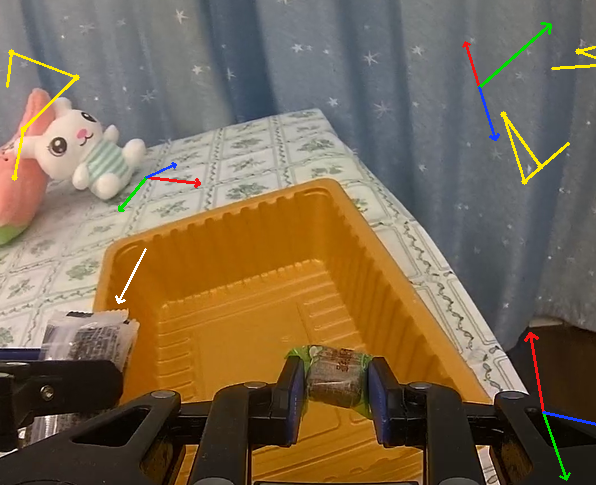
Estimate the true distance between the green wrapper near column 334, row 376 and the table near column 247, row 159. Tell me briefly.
Straight line: 51.0cm.
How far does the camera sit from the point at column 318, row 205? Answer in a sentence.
Its depth is about 37.0cm.
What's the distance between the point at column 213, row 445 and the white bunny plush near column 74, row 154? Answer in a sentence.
The distance is about 58.8cm.
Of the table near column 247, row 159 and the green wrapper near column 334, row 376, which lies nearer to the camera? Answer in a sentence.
It looks like the green wrapper is nearer.
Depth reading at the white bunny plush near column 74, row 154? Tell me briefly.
53.9cm from the camera.
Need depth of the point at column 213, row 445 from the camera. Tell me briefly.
About 6.8cm from the camera.
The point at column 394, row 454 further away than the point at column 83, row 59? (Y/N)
N
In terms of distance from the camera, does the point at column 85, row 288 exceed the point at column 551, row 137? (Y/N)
N
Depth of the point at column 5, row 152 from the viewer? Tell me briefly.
53.9cm or so.
